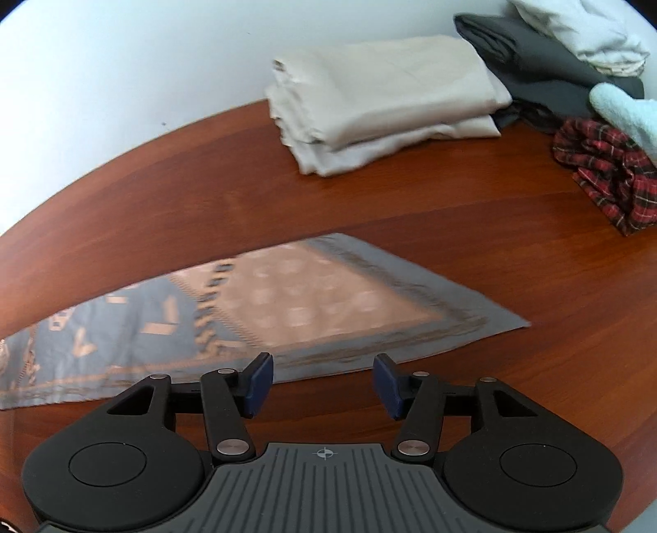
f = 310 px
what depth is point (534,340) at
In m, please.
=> About 0.209 m.
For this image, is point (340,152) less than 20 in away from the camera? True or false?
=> True.
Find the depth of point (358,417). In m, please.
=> About 0.204 m.
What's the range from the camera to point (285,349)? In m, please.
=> About 0.240 m.
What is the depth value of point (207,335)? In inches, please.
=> About 10.1 in.
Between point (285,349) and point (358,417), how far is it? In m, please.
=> About 0.078 m.
